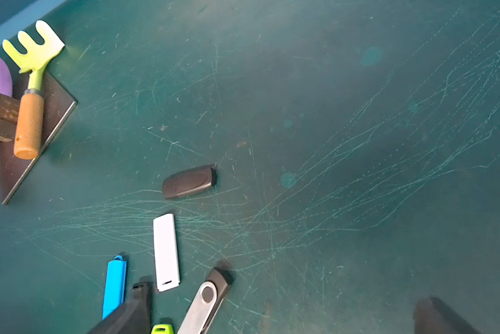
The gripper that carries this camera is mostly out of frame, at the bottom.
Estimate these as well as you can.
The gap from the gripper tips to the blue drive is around 9.1 inches.
